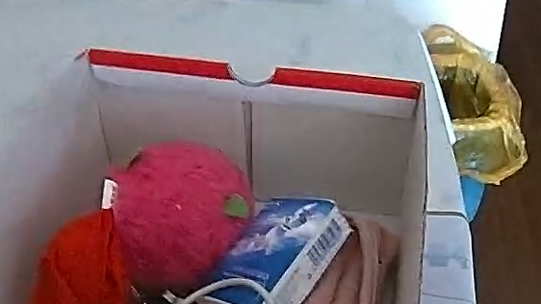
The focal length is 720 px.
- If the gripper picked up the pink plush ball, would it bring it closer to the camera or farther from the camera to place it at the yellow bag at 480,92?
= farther
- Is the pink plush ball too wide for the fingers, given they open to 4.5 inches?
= No.
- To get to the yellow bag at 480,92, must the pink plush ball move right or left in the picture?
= right
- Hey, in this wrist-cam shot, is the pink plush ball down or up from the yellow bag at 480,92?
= down
